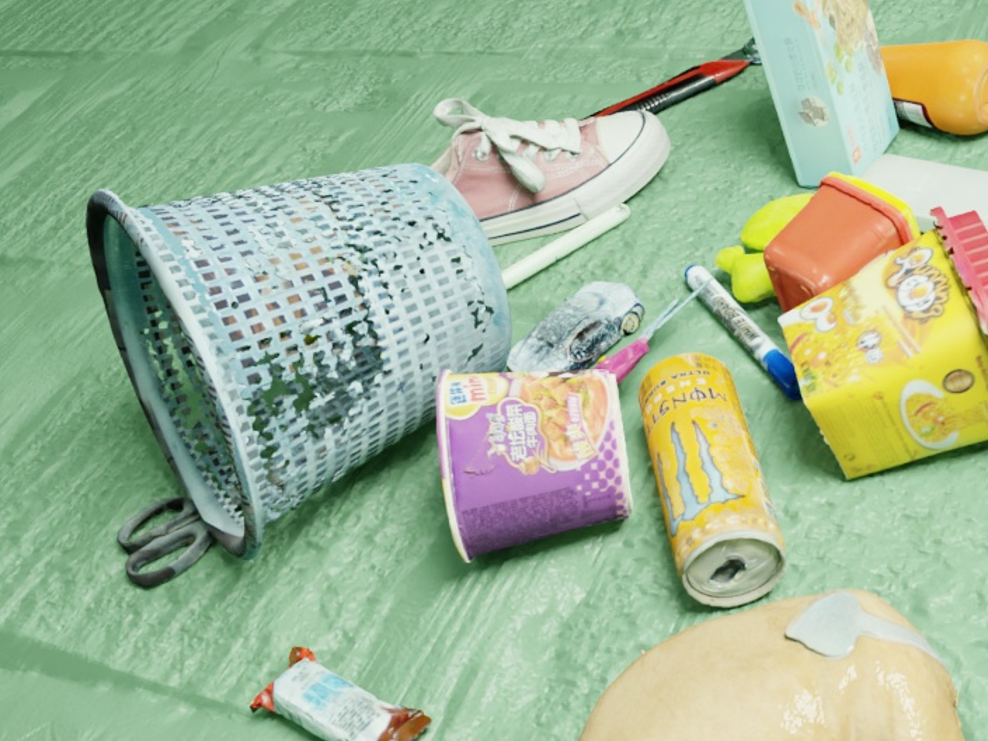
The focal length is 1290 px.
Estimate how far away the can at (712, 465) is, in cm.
71.0
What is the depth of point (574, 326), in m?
0.835
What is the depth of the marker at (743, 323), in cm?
82.3
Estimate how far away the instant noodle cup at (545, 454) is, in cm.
72.6
